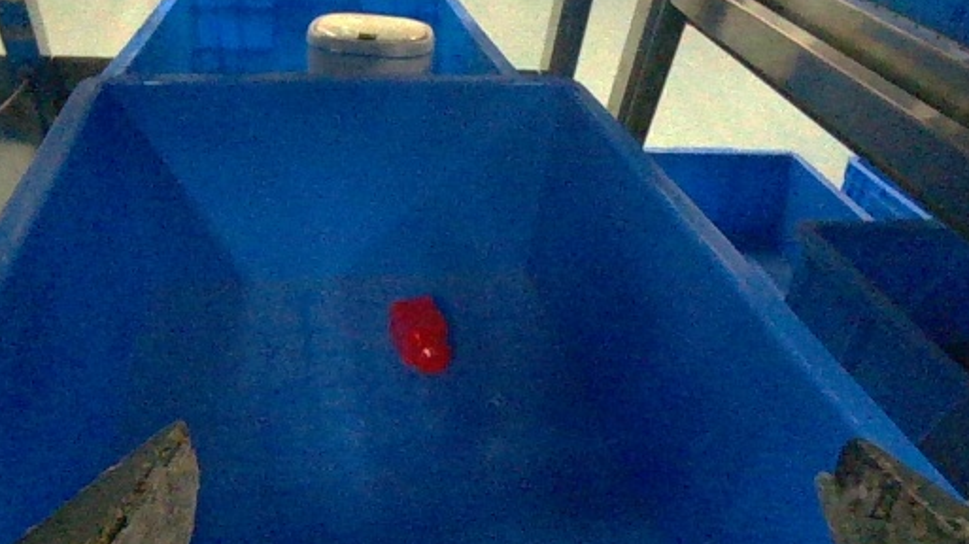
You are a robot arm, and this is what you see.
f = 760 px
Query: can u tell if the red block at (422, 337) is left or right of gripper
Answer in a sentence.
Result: For alignment with the red block at (422, 337), the direction of travel is left.
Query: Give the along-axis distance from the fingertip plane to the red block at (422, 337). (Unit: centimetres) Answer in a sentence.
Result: For the fingertips to be even with the red block at (422, 337), the arm must advance 37.0 centimetres.
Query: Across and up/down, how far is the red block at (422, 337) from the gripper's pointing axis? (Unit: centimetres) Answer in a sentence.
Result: To line the gripper up with the red block at (422, 337) in its own frame, it should move 3.3 centimetres to the left and 23.2 centimetres down.
